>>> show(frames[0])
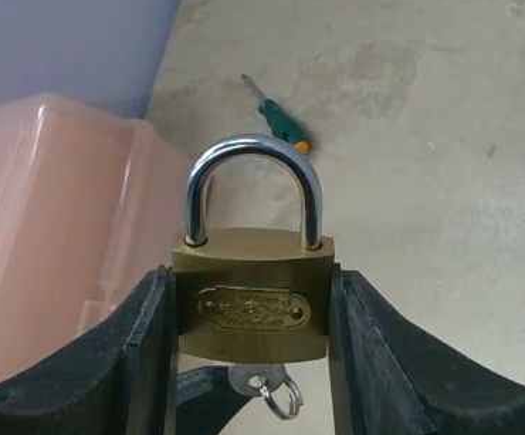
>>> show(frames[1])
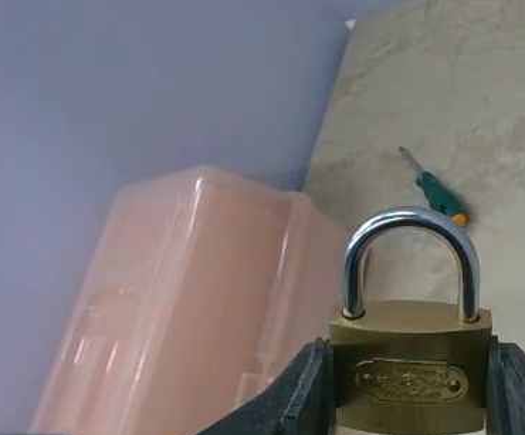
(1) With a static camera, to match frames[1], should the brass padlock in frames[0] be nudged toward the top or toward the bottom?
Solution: toward the bottom
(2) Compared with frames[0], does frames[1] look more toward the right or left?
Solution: left
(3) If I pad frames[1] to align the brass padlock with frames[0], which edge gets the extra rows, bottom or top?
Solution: bottom
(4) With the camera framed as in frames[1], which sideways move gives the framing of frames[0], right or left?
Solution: right
